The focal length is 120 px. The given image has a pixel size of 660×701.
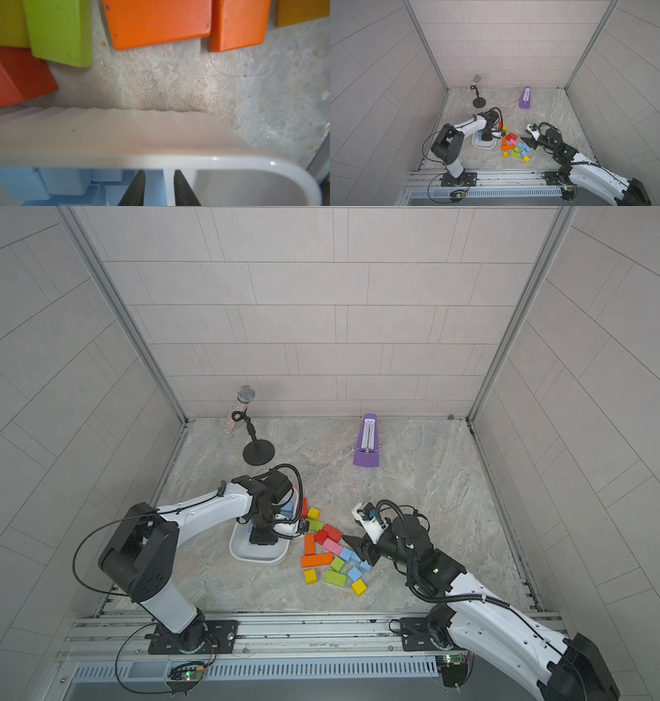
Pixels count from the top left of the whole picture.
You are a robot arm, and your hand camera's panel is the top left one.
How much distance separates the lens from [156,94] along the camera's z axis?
3.73 inches

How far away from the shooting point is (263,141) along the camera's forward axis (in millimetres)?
119

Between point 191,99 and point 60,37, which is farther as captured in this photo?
point 191,99

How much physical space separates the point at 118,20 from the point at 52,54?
47 mm

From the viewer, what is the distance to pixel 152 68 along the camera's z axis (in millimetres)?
88

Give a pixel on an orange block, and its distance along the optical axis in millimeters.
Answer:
(160,23), 69 millimeters

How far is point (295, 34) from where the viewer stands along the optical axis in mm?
83

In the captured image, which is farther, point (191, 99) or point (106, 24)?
point (191, 99)

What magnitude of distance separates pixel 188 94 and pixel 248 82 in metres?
0.050

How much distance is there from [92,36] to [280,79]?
149 millimetres

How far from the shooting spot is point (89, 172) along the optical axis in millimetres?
102

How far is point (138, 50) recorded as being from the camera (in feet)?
0.272

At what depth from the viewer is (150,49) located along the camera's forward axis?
83 mm

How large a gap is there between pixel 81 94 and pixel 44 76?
2.5 cm

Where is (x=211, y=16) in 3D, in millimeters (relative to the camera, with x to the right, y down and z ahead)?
(32, -54, 73)

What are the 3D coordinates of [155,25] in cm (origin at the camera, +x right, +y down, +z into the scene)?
(-0.3, -4.7, 6.9)

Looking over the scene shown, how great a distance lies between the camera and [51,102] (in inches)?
3.71

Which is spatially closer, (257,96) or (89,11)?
(89,11)

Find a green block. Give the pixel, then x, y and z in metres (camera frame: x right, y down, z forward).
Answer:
(60, 32), at (-0.060, -0.043, 0.069)
